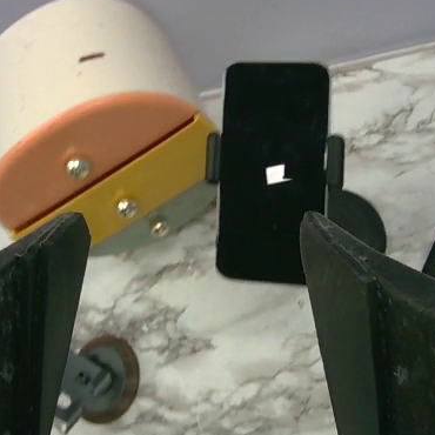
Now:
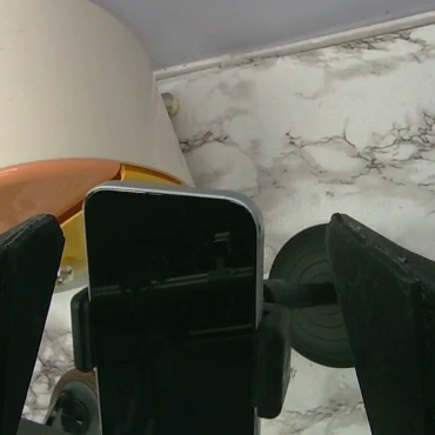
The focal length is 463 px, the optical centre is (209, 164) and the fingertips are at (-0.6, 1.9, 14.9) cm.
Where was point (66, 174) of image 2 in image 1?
[164, 106]
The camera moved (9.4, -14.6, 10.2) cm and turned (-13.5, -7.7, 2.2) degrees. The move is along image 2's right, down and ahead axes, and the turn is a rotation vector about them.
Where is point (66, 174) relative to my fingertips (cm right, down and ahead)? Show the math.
Same point in image 1: (164, 106)
Lens distortion: small
Corrected for the turn = (164, 106) rotated by (13.5, 7.7, -2.2) degrees = (221, -9)
Parallax in y = -9 − 174 = -183 px
Pixels from centre = -9 − 164 = -173 px
Depth = (focal length × move down − pixels from centre × move ahead) ÷ parallax = (463 × (-14.6) − (-173) × 10.2) ÷ (-183) = (-6759.8 − (-1764.6)) ÷ (-183) = -4995.2 ÷ (-183) = 27.3 cm
Right of the camera = (x − centre x) × depth ÷ focal length = (66 − 209) × 27.3 ÷ 463 = -8.4 cm
Down from the camera = (y − centre y) × depth ÷ focal length = (174 − 164) × 27.3 ÷ 463 = 0.6 cm
From the fingertips = (right, down, depth) − fingertips = (-8.4, 0.6, 27.3) − (-0.6, 1.9, 14.9) = (-7.8, -1.3, 12.4) cm
Would the fingertips close on that exact spot? no
